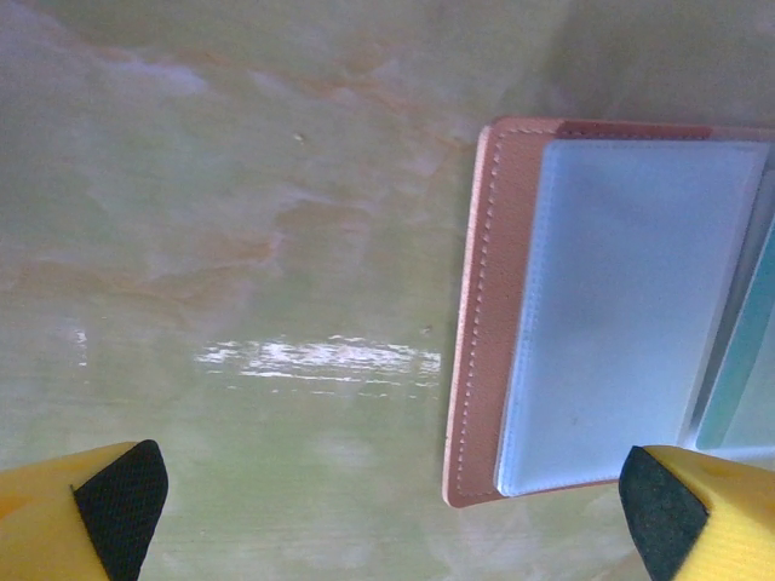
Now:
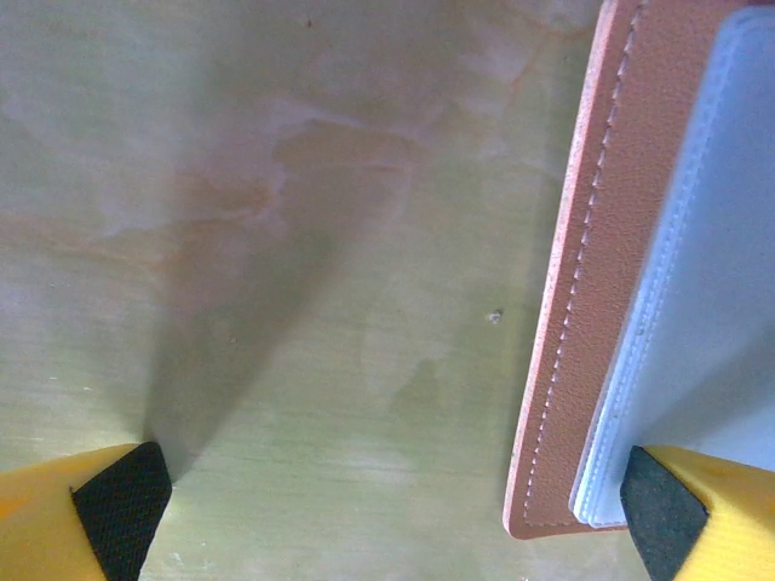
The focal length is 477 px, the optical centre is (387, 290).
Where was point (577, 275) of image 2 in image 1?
[479, 299]
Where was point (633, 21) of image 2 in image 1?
[498, 145]
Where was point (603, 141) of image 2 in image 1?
[488, 212]
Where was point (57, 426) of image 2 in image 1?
[90, 433]
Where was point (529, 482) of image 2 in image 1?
[460, 459]
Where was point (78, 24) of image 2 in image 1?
[147, 140]
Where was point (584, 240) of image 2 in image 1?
[482, 275]
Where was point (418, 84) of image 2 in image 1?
[371, 177]
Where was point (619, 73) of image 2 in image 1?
[493, 173]
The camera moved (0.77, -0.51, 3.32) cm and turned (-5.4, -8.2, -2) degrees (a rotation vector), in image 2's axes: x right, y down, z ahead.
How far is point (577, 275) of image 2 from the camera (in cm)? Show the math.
In image 1: (479, 299)
Lens distortion: small
Corrected for the turn = (479, 299) rotated by (5.4, 8.2, 2) degrees = (553, 258)
Parallax in x = 553 - 577 = -24 px
Pixels from centre = 553 - 387 = 166 px
Depth = (focal length * move right - pixels from centre * move ahead) / parallax = (477 * 0.77 - 166 * 3.32) / (-24) = (367.29 - 551.12) / (-24) = -183.83 / (-24) = 7.7 cm
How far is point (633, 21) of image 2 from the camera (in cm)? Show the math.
In image 1: (498, 145)
Lens distortion: small
Corrected for the turn = (498, 145) rotated by (5.4, 8.2, 2) degrees = (585, 92)
Parallax in y = 92 - 21 = 71 px
Pixels from centre = 92 - 290 = -198 px
Depth = (focal length * move down - pixels from centre * move ahead) / parallax = (477 * (-0.51) - (-198) * 3.32) / 71 = (-243.27 - (-657.36)) / 71 = 414.09 / 71 = 5.8 cm
